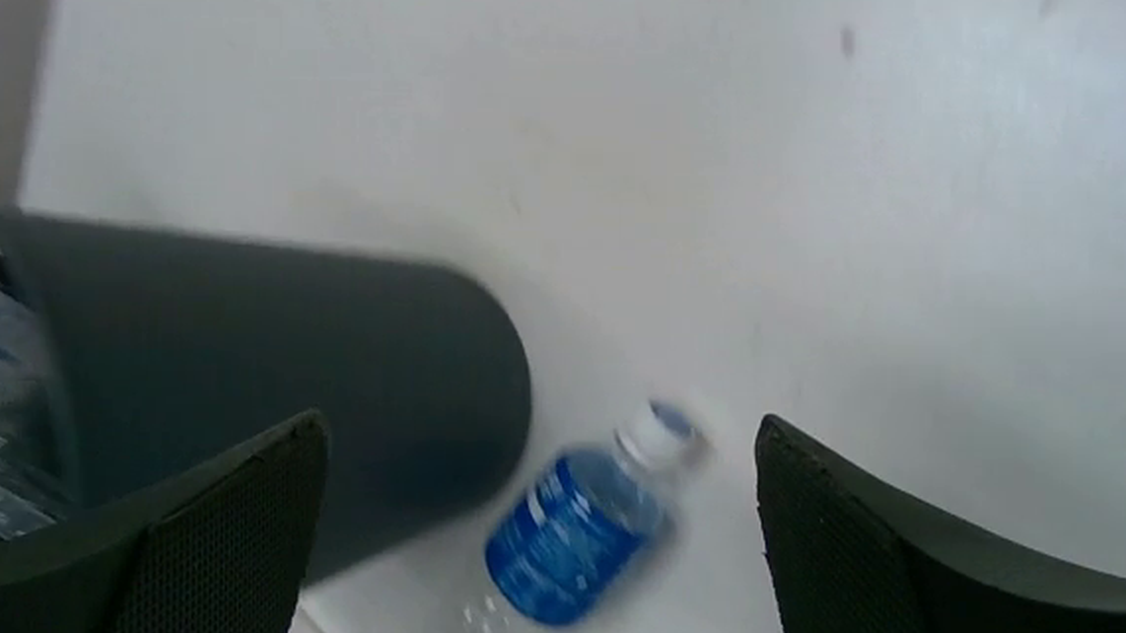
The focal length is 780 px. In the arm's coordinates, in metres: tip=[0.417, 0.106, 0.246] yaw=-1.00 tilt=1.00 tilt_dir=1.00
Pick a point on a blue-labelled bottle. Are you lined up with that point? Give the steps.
Blue-labelled bottle: at (563, 541)
Spot straight below the gripper: (838, 376)
Error right in the image ≈ -0.108 m
Error up in the image ≈ -0.077 m
Image right, in the arm's axes = (cos(yaw), sin(yaw)) = (cos(-1.00), sin(-1.00)) = (0.540, -0.841)
Image up, in the arm's axes = (-sin(yaw), cos(yaw)) = (0.841, 0.540)
Move = error right × image right + error up × image up = -0.108 × (0.540, -0.841) + (-0.077) × (0.841, 0.540) = (-0.123, 0.049) m
Goal = tip + move = (0.417, 0.106) + (-0.123, 0.049) = (0.294, 0.155) m
Length of the move = √((-0.123)² + 0.049²) = 0.132 m
Lined up (within 0.02 m)? 0.132 ≥ 0.02, so no
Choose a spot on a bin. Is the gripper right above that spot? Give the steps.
Bin: at (237, 334)
Spot straight below the gripper: (838, 376)
Error right in the image ≈ -0.170 m
Error up in the image ≈ 0.017 m
Image right, in the arm's axes = (cos(yaw), sin(yaw)) = (cos(-1.00), sin(-1.00)) = (0.540, -0.841)
Image up, in the arm's axes = (-sin(yaw), cos(yaw)) = (0.841, 0.540)
Move = error right × image right + error up × image up = -0.170 × (0.540, -0.841) + 0.017 × (0.841, 0.540) = (-0.078, 0.152) m
Goal = tip + move = (0.417, 0.106) + (-0.078, 0.152) = (0.339, 0.258) m
Length of the move = √((-0.078)² + 0.152²) = 0.171 m
Lined up (within 0.02 m)? 0.171 ≥ 0.02, so no
